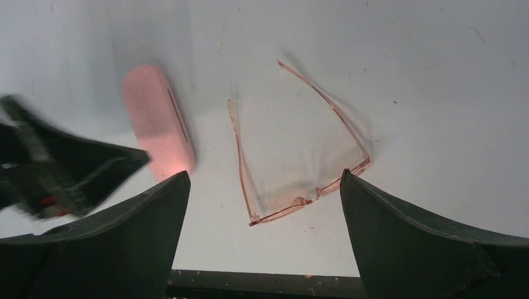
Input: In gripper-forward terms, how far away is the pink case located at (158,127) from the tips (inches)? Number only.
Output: 7
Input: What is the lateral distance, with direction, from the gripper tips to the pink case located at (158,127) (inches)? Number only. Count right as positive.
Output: -6
